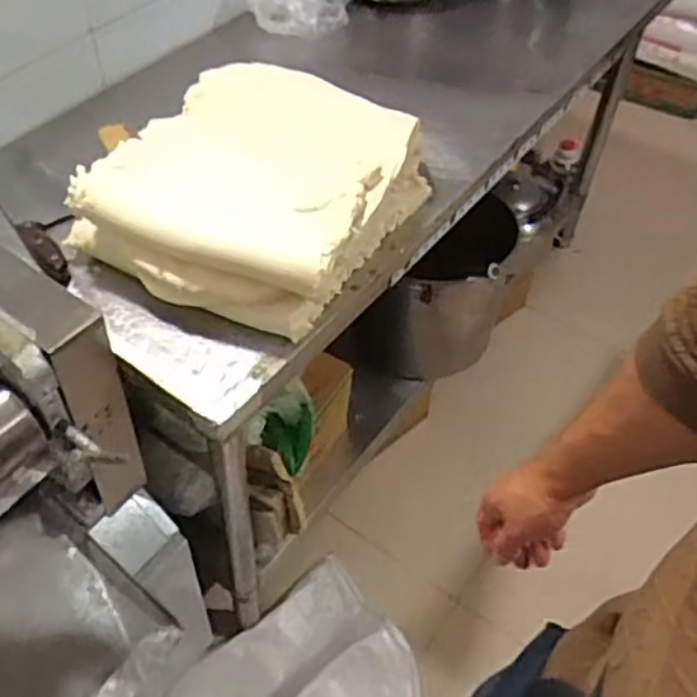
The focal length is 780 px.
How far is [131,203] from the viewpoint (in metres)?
0.852

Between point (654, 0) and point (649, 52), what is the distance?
71.8cm

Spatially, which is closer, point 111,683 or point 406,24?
point 111,683

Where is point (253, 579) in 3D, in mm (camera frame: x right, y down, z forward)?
(-158, 381, 1295)

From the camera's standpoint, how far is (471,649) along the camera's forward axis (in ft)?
4.536

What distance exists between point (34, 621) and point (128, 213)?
539mm

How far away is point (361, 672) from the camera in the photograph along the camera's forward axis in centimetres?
134.0

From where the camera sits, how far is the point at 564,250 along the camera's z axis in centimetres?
200.9

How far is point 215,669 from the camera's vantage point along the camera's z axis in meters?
1.369

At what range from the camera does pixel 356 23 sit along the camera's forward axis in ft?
4.454

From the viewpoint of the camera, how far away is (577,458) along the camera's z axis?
0.600 metres

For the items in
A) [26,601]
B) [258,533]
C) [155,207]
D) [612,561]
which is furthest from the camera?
[612,561]

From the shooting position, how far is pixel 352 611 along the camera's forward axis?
1.467m

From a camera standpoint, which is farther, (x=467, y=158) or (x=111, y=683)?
(x=467, y=158)

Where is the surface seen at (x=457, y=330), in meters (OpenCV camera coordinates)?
(0.215, -0.036, 1.554)

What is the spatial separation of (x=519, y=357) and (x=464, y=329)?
0.481m

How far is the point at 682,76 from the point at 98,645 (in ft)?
7.167

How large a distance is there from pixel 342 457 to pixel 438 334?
30.5 cm

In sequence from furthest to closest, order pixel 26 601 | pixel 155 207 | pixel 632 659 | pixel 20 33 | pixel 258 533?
pixel 258 533 > pixel 20 33 > pixel 26 601 > pixel 155 207 > pixel 632 659

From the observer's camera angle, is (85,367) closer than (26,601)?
Yes

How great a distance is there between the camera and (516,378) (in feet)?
6.540

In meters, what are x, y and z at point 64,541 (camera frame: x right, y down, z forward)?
(-0.373, 0.252, 1.013)

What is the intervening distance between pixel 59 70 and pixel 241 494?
69.7 centimetres
